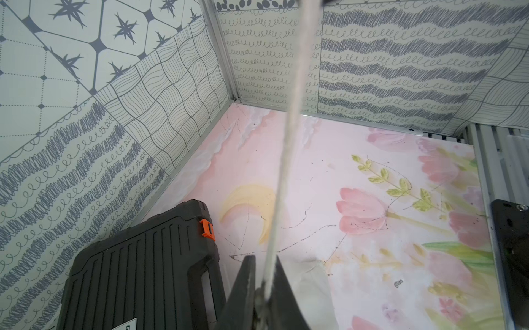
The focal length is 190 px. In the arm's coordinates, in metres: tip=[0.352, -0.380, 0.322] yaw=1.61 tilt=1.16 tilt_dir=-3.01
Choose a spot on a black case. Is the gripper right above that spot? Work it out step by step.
Black case: at (136, 274)
Spot straight below the gripper: (299, 304)
Offset right in the picture ≈ -0.280 m
Offset up in the picture ≈ 0.041 m
Picture right, in the arm's axes = (cos(yaw), sin(yaw)) = (cos(1.61), sin(1.61)) = (-0.039, 0.999)
Picture up, in the arm's axes = (-sin(yaw), cos(yaw)) = (-0.999, -0.039)
Move = offset right × picture right + offset up × picture up = -0.280 × (-0.039, 0.999) + 0.041 × (-0.999, -0.039) = (-0.030, -0.281) m
Goal = tip + move = (0.352, -0.380) + (-0.030, -0.281) = (0.322, -0.661) m
Distance to move = √((-0.030)² + (-0.281)²) = 0.283 m
Lined up (within 0.02 m)? 0.283 ≥ 0.02, so no
